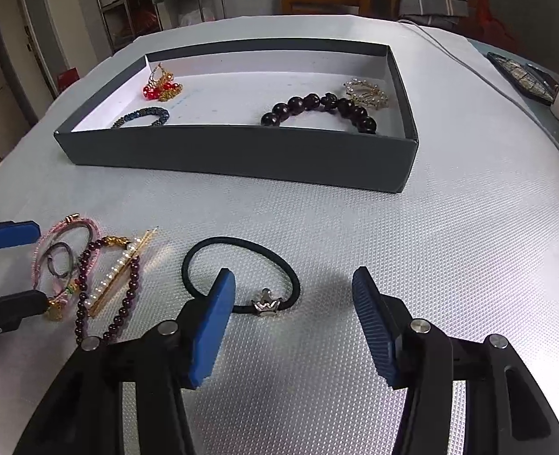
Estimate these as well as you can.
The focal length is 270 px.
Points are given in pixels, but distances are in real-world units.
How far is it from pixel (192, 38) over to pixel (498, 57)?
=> 57.3 cm
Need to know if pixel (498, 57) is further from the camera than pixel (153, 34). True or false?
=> false
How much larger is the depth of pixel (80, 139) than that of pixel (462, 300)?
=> 6.2 cm
